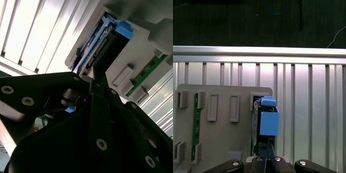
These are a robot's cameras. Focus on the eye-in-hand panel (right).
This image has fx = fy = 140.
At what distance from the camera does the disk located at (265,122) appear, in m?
0.158 m.
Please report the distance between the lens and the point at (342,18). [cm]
120.0 cm.
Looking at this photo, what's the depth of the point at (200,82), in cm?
31.1 cm.
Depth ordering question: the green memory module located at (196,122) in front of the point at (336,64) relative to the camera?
Yes.
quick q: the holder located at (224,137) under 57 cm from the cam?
Yes.
